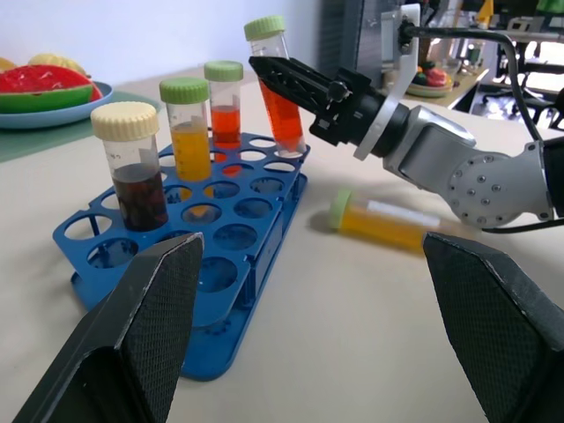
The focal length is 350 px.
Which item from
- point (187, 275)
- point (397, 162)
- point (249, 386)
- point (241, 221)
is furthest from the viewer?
point (397, 162)

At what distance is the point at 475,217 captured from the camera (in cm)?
27.9

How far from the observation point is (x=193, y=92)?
0.249 metres

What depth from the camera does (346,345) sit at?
0.675 feet

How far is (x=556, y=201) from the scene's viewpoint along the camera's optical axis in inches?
9.55

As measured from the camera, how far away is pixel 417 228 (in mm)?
281

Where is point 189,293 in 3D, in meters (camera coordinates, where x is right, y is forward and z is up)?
(-0.024, 0.090, -0.021)

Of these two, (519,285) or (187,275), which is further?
(187,275)

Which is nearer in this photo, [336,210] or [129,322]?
[129,322]

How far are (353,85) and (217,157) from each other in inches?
5.70

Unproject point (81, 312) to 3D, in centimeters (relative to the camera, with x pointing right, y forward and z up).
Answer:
(-13.0, 22.2, -6.5)

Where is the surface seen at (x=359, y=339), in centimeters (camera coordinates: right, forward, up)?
(4.7, 20.9, -7.7)

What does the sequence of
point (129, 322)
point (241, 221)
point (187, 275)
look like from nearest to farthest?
point (129, 322) → point (187, 275) → point (241, 221)

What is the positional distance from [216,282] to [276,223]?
7.2 cm

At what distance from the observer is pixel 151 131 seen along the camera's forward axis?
201mm

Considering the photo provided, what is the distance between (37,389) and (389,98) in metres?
0.281

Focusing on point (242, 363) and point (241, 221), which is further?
point (241, 221)

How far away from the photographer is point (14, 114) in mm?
461

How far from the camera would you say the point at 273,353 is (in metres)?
0.200

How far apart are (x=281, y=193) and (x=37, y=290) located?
185 mm

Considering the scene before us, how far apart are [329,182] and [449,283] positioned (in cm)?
29.2

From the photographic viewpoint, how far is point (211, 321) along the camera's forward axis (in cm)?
16.8
